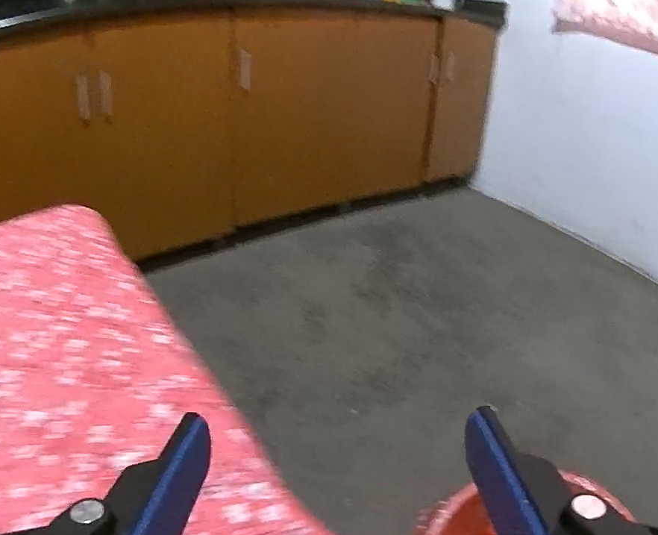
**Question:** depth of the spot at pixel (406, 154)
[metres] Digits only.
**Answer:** 1.652

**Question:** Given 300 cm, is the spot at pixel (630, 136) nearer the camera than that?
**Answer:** Yes

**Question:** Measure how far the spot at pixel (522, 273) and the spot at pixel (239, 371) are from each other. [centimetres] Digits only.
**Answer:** 93.5

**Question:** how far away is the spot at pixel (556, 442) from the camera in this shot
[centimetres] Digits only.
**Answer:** 80.3

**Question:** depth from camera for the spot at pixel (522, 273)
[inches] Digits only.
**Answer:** 54.2

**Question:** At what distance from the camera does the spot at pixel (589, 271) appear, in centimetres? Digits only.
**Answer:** 141.2

